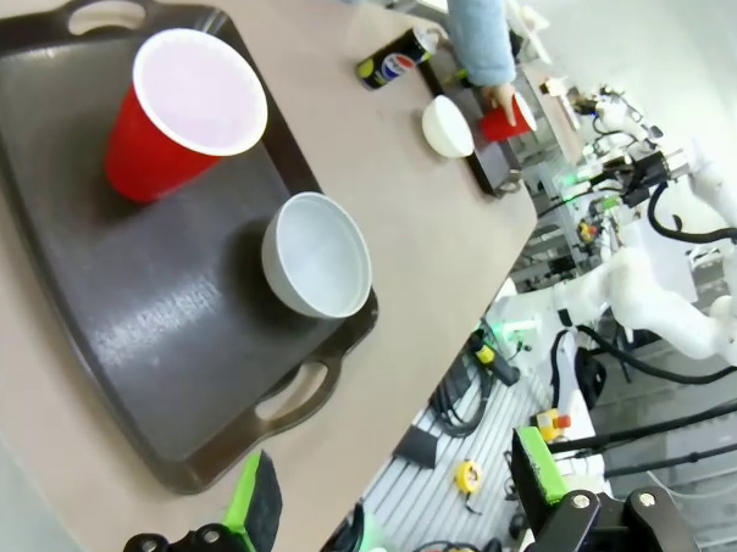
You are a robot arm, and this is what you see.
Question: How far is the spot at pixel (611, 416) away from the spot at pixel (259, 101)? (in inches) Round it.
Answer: It comes to 133 inches.

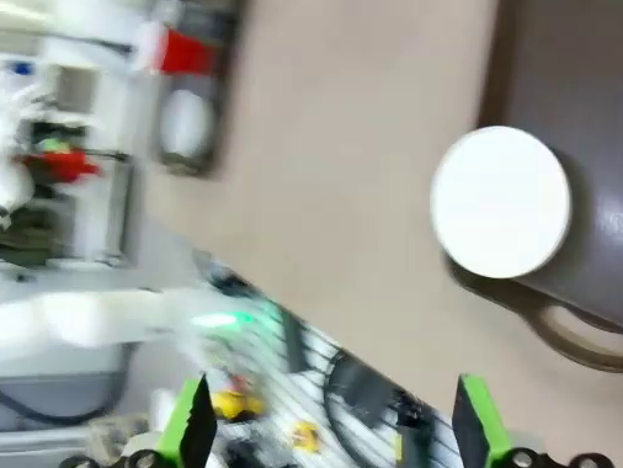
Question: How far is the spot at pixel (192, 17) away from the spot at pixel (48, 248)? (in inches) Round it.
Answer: It comes to 138 inches.

